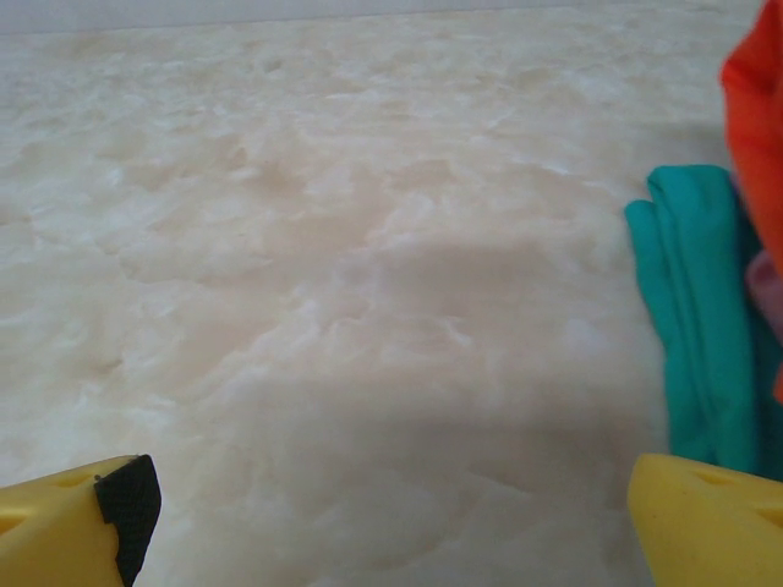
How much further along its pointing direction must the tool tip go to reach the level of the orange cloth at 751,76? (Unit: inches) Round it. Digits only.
4
